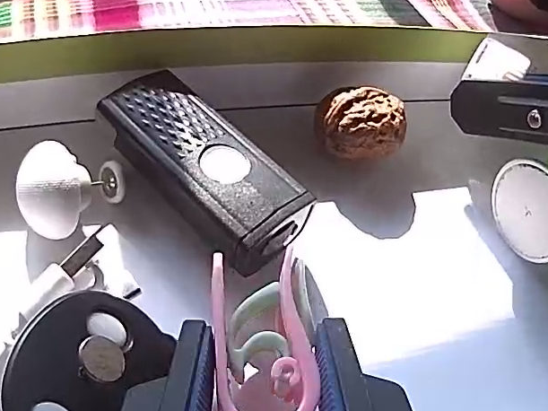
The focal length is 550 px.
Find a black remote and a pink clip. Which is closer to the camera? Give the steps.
Black remote: pixel (230, 190), depth ≈ 14.2 cm
Pink clip: pixel (280, 397), depth ≈ 11.2 cm
Compare the depths: 11.2 < 14.2
Answer: pink clip
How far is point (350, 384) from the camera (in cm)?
9.4
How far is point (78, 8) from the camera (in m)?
0.223
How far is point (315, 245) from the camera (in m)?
0.161
